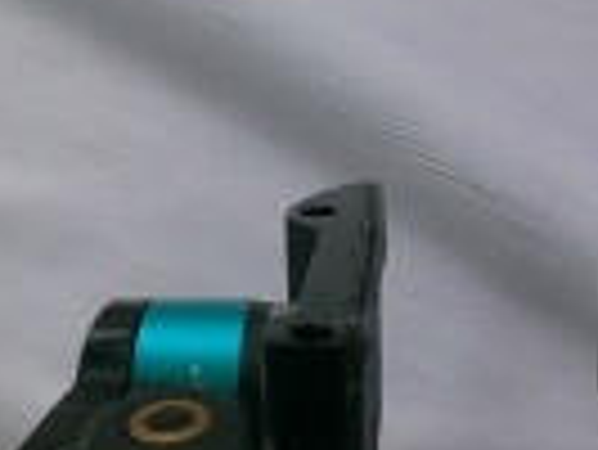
> Estimate how far the spot at pixel (x=348, y=411) lies from the spot at pixel (x=492, y=209) in the physical scene.
A. 9 cm
B. 5 cm
C. 18 cm
A
> whats closer to the camera the spot at pixel (x=348, y=411) or the spot at pixel (x=474, y=105)
A. the spot at pixel (x=474, y=105)
B. the spot at pixel (x=348, y=411)
B
> Quick one: depth of the spot at pixel (x=20, y=245)?
A. 16 cm
B. 38 cm
C. 25 cm
A
> how far away is the spot at pixel (x=474, y=105) from the spot at pixel (x=573, y=380)
A. 6 cm
B. 1 cm
C. 3 cm
A
> Would you say the spot at pixel (x=141, y=222) lies more than 9 cm from where the camera is?
A. Yes
B. No
A
> I'd like the distance from the camera to the spot at pixel (x=573, y=380).
A. 24 cm
B. 14 cm
C. 41 cm
B
> I'd like the distance from the camera to the spot at pixel (x=406, y=294).
A. 26 cm
B. 5 cm
C. 15 cm
D. 9 cm
C
